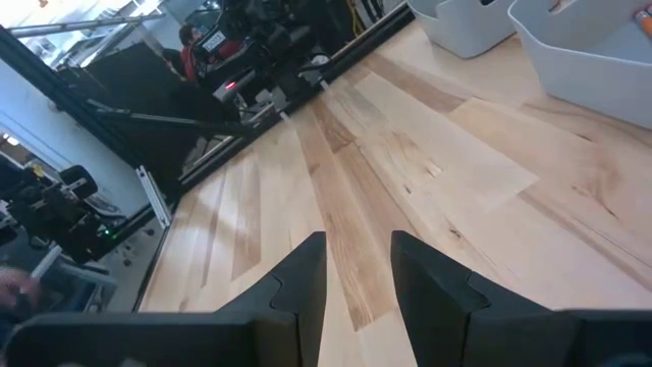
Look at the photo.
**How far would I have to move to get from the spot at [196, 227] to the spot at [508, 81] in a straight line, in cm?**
Straight line: 50.9cm.

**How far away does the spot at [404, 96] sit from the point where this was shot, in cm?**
I'd estimate 45.6cm.

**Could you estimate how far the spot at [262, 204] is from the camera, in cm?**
Depth: 48.2cm.

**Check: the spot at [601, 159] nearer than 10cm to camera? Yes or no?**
no

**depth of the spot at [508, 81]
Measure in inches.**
The depth is 13.6in.

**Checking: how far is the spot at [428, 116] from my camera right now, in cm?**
Depth: 38.6cm.

